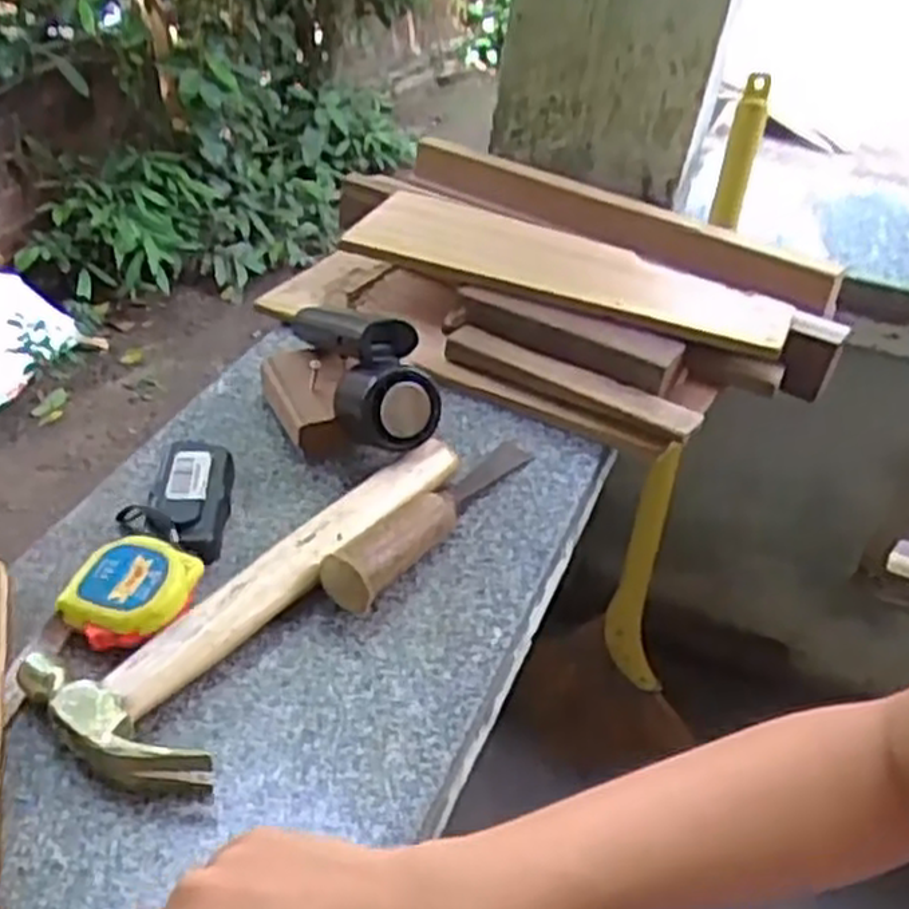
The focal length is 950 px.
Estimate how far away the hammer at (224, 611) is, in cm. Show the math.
Edges: (19, 689), (457, 456)
Physical size across the view ≈ 30.0 cm
Size in pixels = √((457 - 19)² + (689 - 456)²) = 496 px
Depth = focal length · physical size / size in pixels = 950 · 30.0 / 496 = 57.5 cm
